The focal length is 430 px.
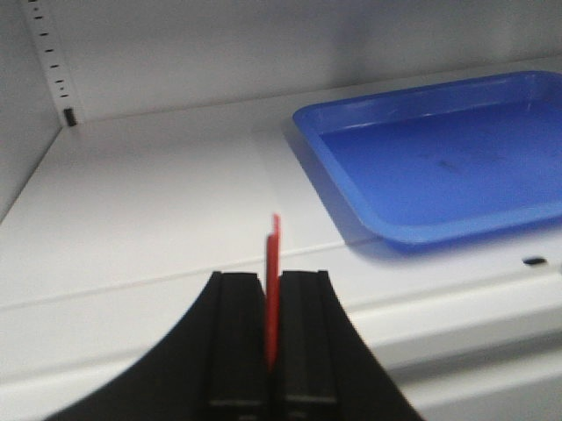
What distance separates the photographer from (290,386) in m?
0.074

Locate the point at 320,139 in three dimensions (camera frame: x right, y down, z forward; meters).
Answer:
(0.047, -0.049, 0.412)

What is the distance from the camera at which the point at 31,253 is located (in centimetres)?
35.0

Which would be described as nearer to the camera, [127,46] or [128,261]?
[128,261]

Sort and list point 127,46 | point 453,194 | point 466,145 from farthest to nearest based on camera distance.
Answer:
1. point 127,46
2. point 466,145
3. point 453,194

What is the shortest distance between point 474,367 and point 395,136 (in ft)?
0.811

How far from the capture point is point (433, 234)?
281 millimetres

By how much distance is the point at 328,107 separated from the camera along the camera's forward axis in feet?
1.594

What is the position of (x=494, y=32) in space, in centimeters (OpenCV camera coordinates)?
(33.3, -23.8, 65.2)

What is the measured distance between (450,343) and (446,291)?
0.105ft

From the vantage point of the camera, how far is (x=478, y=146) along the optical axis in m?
0.436

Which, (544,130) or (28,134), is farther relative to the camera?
(28,134)

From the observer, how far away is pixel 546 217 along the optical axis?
0.290 m

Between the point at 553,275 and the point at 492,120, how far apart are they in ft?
0.808

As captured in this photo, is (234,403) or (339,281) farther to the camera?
(339,281)

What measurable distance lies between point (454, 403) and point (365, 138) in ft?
0.878

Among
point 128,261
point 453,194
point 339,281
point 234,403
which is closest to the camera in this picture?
point 234,403

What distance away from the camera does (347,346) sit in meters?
0.085

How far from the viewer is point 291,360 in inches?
3.12

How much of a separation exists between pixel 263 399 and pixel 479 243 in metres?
0.284

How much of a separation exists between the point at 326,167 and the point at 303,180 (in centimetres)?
4.9

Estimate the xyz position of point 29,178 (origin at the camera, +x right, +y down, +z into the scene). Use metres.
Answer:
(-0.263, -0.013, 0.472)

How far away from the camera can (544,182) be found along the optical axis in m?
0.370
